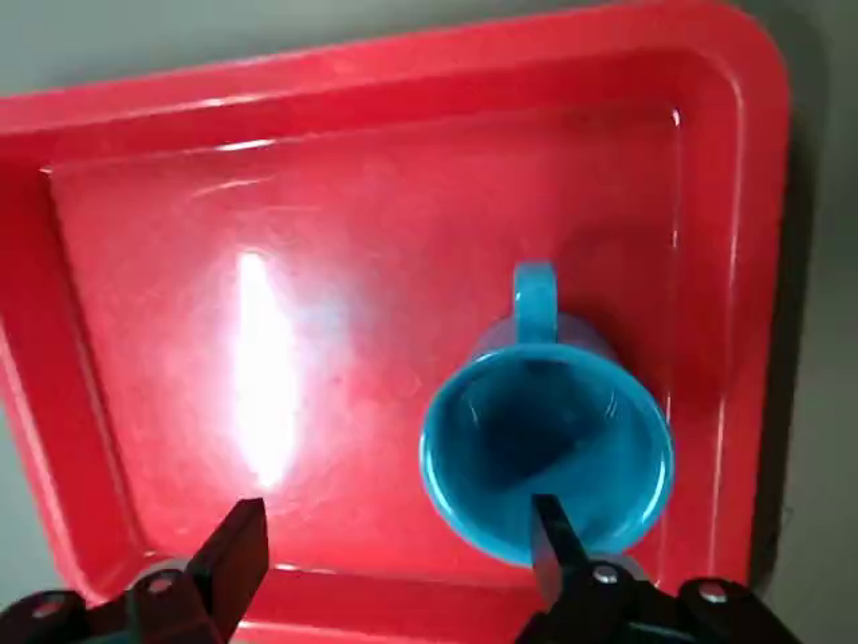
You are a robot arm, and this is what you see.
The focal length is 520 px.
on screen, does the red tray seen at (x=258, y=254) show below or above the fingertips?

above

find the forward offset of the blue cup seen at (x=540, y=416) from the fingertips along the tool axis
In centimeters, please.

around 6.8 centimeters

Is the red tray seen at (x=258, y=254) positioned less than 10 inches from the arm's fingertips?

yes

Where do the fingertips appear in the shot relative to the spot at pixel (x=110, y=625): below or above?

above

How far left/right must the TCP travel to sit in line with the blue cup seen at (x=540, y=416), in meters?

right 0.055 meters

